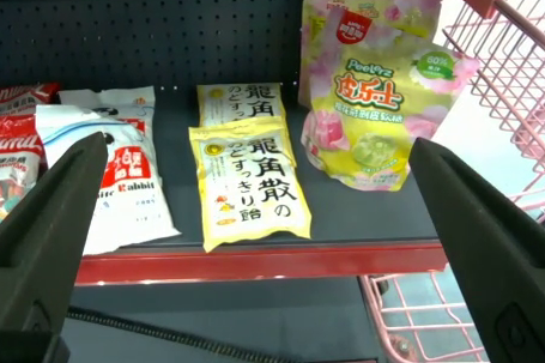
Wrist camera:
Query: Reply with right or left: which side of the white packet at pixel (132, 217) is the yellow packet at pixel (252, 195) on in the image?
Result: Right
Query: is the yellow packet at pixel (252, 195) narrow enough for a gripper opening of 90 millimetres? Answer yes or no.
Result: No
